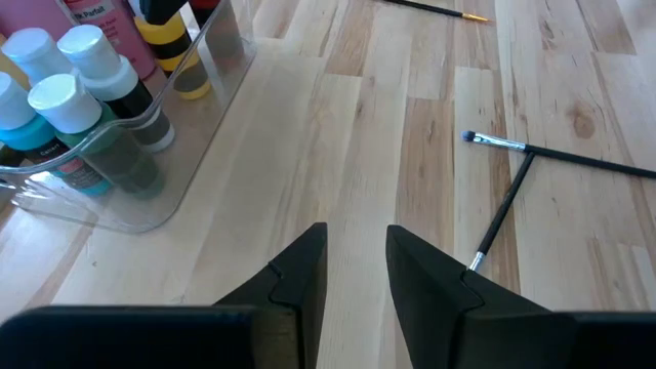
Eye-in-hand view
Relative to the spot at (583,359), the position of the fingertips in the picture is higher.
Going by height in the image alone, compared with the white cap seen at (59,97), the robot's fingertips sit lower.
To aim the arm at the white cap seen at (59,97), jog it 16 cm to the left and 4 cm up.
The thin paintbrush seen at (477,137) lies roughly 21 cm from the fingertips.
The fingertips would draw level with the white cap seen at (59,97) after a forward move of 9 cm.
